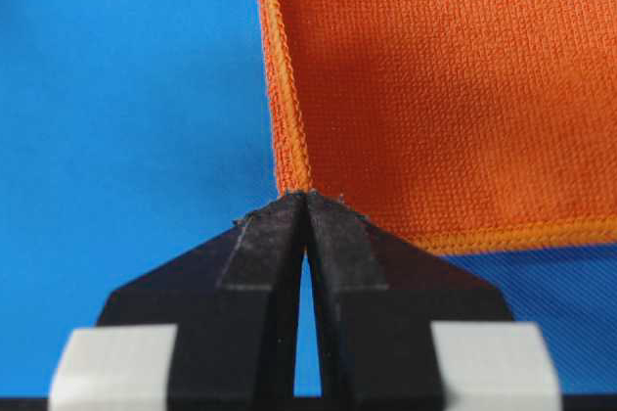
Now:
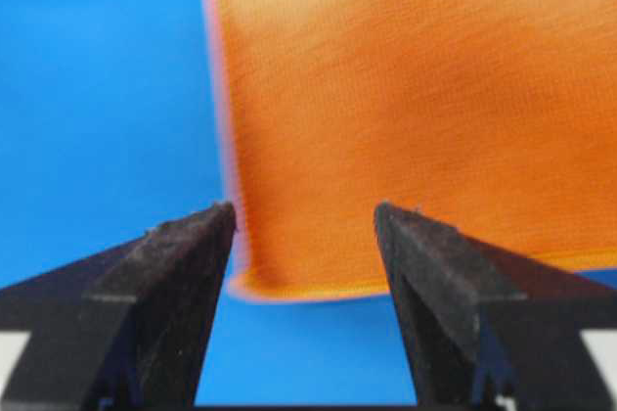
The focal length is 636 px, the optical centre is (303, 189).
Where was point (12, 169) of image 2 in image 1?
[19, 111]
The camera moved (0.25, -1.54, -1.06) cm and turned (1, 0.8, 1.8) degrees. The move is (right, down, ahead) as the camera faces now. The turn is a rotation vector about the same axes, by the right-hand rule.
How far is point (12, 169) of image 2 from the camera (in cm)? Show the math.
Match in image 1: (19, 111)
Lens distortion: small
Corrected for the turn = (19, 111) rotated by (-1, -0.8, -1.8) degrees = (7, 131)
Shift in y = 131 − 169 = -38 px
Pixels from centre = 131 − 189 = -58 px
Depth = (focal length × move down − pixels from centre × move ahead) / shift = (636 × (-1.54) − (-58) × (-1.06)) / (-38) = (-979.44 − 61.48) / (-38) = -1040.92 / (-38) = 27.4 cm
